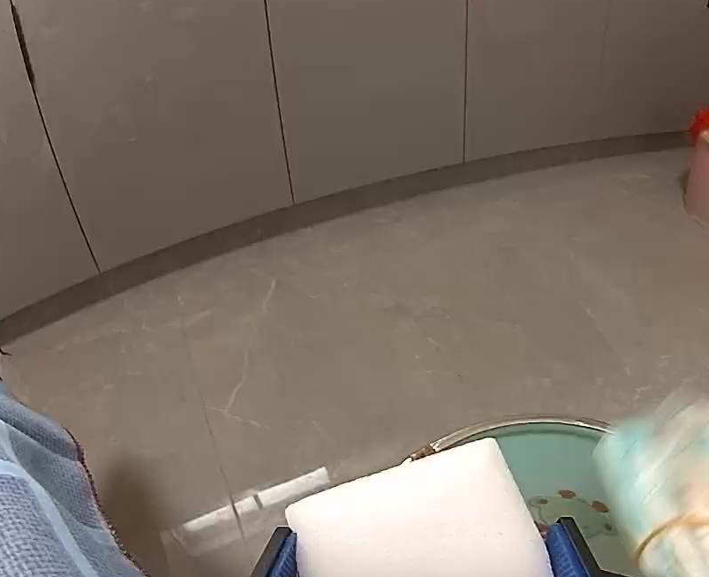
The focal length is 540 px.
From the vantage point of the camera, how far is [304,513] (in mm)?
117

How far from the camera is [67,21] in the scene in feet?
2.46

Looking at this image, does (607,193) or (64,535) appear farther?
(607,193)

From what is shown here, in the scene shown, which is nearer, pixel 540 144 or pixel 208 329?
pixel 208 329

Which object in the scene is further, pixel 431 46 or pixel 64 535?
pixel 431 46

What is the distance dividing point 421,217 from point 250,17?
0.57 m

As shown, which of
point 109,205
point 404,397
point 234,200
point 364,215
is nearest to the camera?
point 404,397

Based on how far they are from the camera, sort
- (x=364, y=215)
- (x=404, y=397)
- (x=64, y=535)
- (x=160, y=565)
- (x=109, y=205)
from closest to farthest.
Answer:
(x=64, y=535), (x=160, y=565), (x=404, y=397), (x=109, y=205), (x=364, y=215)

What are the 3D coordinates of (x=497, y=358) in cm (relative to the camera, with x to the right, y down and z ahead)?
(23.2, 11.0, 85.9)

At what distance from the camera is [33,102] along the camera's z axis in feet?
2.62

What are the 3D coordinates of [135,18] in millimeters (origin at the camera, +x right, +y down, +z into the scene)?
(-379, -477, 801)

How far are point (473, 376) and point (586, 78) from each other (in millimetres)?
868

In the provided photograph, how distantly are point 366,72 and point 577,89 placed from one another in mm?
561

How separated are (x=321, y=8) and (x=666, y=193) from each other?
0.98 m

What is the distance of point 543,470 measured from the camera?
0.935 ft

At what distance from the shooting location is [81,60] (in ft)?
2.63

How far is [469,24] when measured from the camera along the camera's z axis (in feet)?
3.40

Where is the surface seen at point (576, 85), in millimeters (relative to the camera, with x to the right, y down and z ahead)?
(525, -530, 1218)

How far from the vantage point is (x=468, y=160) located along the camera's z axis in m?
1.25

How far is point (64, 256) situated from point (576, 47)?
1.21 m

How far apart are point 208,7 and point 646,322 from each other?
966 mm

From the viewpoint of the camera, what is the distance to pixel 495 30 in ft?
3.49

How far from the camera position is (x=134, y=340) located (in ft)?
3.23
